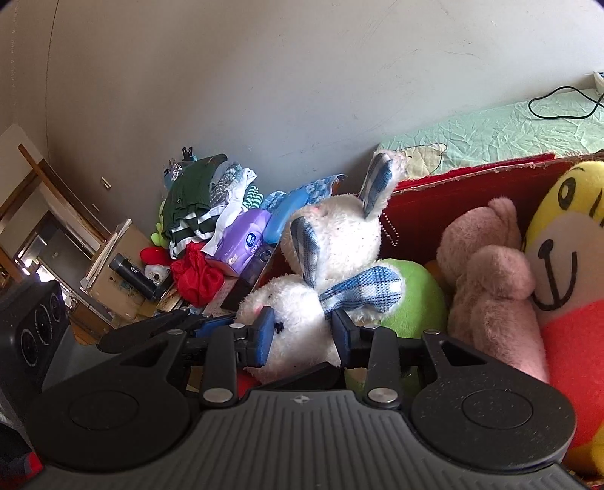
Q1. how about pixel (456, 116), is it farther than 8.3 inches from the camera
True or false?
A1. True

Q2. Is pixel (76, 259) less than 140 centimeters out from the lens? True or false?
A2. False

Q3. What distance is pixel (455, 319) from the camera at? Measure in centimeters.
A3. Around 13.8 centimeters

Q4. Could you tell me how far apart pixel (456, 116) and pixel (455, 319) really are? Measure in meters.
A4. Around 0.509 meters

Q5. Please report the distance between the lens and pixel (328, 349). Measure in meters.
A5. Around 0.146 meters

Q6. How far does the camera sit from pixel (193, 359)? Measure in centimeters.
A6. Around 8.2 centimeters

